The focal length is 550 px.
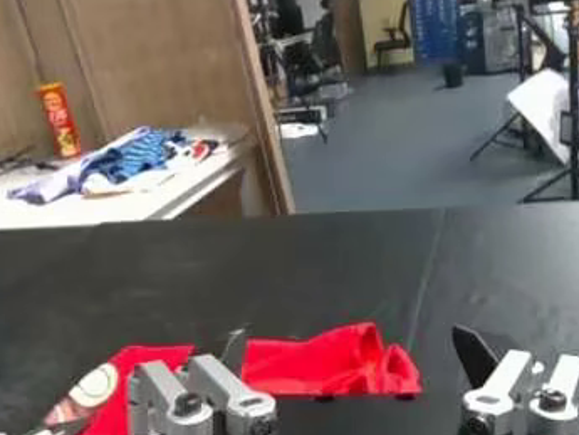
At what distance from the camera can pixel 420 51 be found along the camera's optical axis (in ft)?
22.875

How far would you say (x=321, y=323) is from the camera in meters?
0.528

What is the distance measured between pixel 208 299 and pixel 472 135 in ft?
12.070

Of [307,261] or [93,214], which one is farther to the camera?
[93,214]

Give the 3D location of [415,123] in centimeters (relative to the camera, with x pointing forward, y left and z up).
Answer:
(458.5, -106.6, 79.0)

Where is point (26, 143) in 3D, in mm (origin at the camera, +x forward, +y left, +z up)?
(2016, 932, 263)

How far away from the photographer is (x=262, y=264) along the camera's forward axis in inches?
26.69

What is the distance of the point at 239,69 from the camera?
165.6 cm

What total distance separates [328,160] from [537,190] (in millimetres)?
1917

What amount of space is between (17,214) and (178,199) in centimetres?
32.7

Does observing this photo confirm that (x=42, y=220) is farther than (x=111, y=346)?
Yes

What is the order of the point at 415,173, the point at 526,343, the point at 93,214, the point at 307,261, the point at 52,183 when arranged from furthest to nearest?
the point at 415,173 → the point at 52,183 → the point at 93,214 → the point at 307,261 → the point at 526,343

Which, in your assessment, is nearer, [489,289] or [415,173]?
[489,289]

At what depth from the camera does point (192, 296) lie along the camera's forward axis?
63.6cm

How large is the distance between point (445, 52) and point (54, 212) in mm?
6697

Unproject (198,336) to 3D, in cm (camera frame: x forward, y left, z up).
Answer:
(55.2, 8.8, -11.7)

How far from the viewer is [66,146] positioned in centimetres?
160.6

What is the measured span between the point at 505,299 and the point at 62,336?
0.458 m

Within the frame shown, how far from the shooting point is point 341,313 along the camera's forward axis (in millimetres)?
539

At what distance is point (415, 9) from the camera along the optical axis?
22.245 feet

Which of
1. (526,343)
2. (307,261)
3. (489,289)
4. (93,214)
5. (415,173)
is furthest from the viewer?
(415,173)

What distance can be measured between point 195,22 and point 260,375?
1.401m

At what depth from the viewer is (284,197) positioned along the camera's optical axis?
1.306 meters
